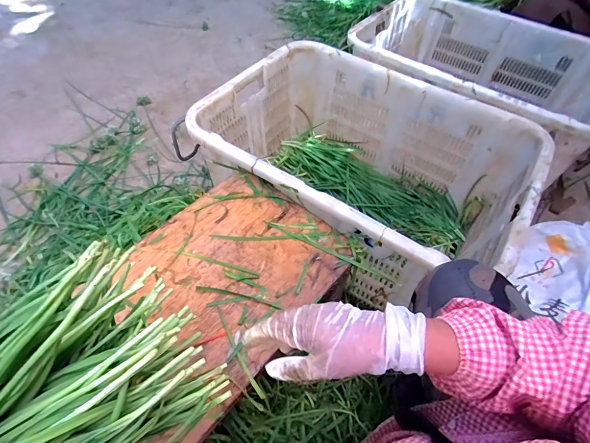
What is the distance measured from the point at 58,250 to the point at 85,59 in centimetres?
100.2

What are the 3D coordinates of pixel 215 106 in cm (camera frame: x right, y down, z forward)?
(-17.2, -24.9, 75.6)

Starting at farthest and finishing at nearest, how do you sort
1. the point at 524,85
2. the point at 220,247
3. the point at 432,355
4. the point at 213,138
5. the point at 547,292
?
the point at 524,85 > the point at 547,292 > the point at 213,138 > the point at 220,247 > the point at 432,355

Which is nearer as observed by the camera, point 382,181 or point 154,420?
point 154,420

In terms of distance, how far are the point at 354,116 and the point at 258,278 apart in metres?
0.60

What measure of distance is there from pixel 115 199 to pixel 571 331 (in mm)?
1021

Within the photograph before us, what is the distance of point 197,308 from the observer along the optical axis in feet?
1.71

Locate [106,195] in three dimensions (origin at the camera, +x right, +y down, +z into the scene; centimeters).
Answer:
(-53.7, -7.5, 99.1)

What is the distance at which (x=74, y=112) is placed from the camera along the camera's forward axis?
1.20 metres

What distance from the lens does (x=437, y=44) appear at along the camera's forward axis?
112.2cm

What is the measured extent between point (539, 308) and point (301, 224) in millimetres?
629

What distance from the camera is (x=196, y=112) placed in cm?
71.1

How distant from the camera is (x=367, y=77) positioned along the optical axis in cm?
86.3

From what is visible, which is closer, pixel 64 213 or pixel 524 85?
pixel 64 213

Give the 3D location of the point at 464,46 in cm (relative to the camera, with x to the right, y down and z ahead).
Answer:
(52.6, -54.2, 107.9)

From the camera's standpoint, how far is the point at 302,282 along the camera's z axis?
551mm

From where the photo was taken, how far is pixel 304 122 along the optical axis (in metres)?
1.03

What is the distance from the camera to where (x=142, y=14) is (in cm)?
163.3

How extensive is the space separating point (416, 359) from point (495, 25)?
1.07 metres

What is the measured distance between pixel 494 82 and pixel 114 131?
1.23 m

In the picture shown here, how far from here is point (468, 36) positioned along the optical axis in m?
1.05

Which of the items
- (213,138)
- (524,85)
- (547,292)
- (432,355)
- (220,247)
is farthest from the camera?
(524,85)

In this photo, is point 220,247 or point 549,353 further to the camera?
point 220,247
